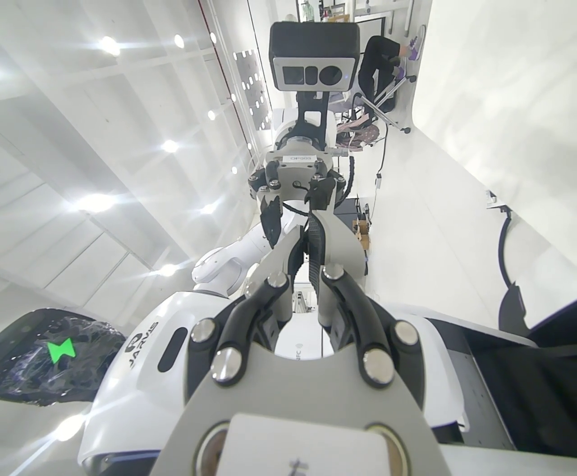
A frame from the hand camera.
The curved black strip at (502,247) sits 1.1m from the camera.
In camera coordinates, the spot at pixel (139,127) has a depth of 3.7m.
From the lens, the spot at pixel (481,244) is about 1.2m away.
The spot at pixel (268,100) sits 6.4m from the camera.
